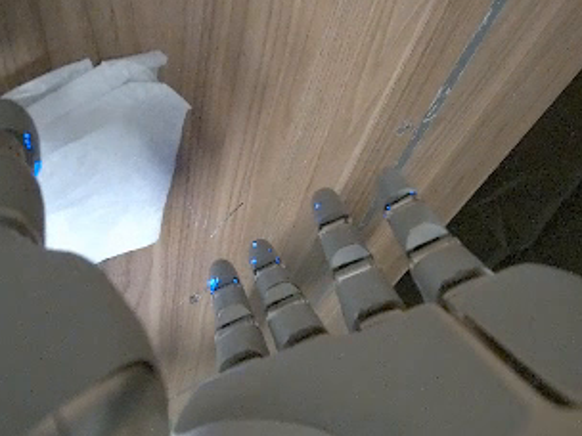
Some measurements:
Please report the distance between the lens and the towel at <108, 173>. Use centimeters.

Approximately 20.7 centimeters.

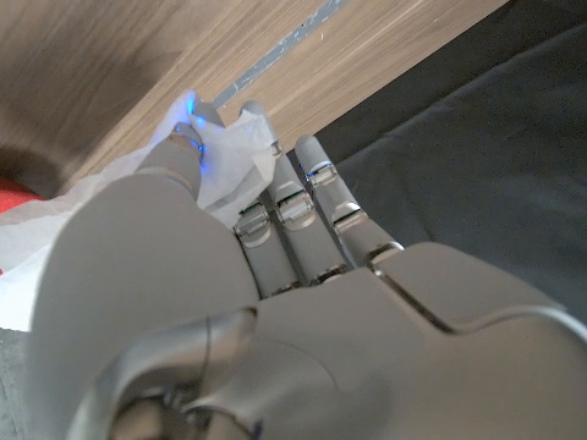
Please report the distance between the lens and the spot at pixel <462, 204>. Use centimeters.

Approximately 46.3 centimeters.

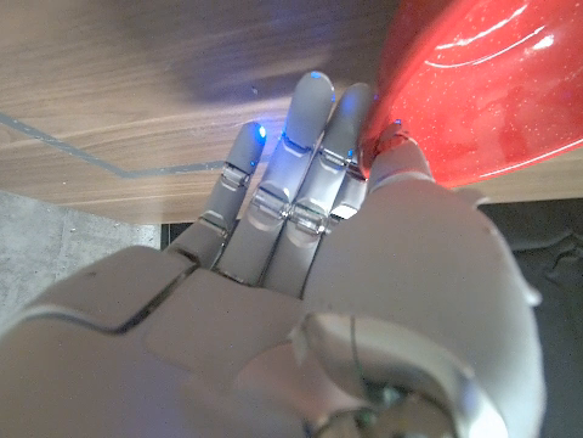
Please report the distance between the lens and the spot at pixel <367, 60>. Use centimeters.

Approximately 17.0 centimeters.

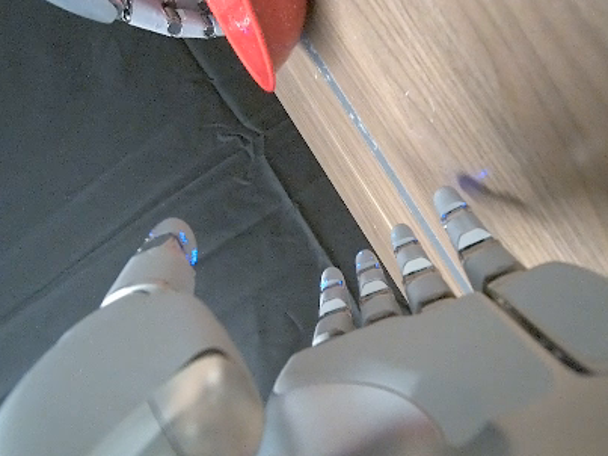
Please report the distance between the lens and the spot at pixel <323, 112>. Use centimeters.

Approximately 36.9 centimeters.

